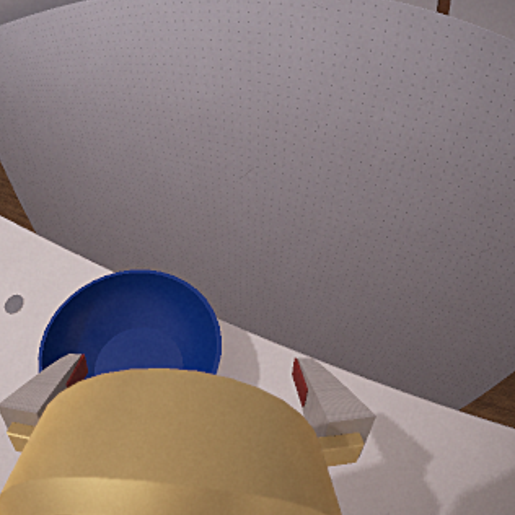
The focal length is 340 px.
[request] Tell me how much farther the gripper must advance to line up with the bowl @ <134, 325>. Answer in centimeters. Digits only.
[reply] 11.2
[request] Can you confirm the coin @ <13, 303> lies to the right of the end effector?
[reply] No
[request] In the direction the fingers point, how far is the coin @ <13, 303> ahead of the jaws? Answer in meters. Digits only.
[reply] 0.136
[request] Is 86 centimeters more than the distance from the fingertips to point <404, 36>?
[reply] Yes
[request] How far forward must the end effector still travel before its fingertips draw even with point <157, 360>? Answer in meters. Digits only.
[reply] 0.086
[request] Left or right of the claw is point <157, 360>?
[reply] left
